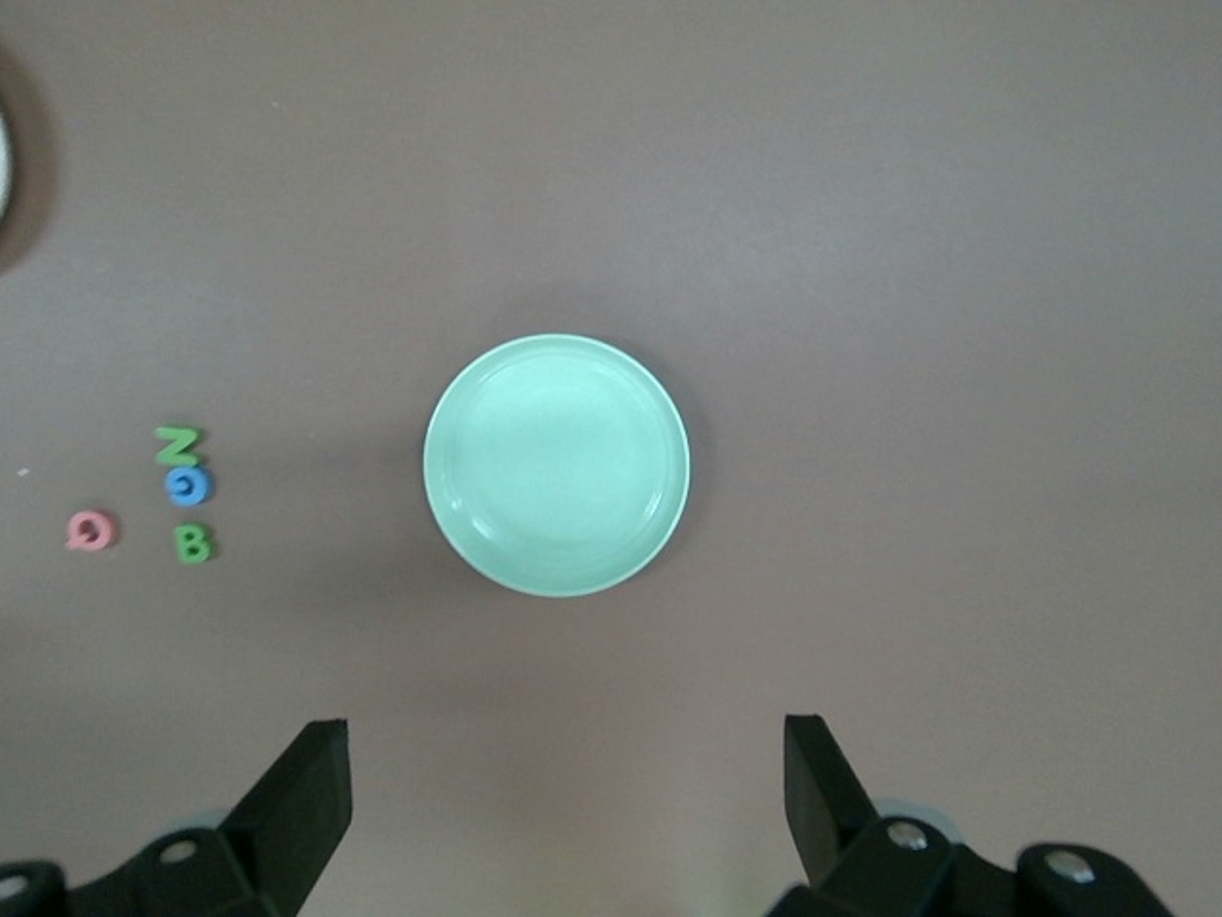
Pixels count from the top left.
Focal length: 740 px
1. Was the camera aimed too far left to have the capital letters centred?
no
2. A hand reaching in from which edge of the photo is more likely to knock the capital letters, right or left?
left
